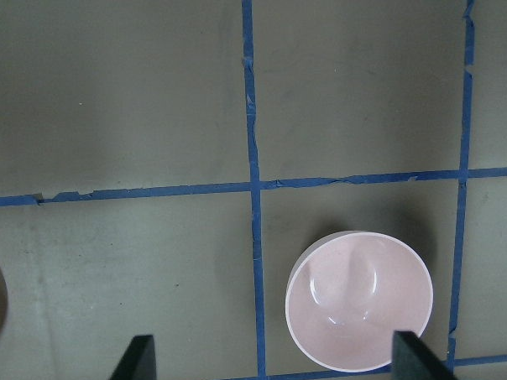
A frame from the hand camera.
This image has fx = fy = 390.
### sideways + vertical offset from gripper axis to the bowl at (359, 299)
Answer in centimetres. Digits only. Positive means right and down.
[12.4, 8.3]

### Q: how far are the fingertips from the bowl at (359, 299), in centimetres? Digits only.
32.2

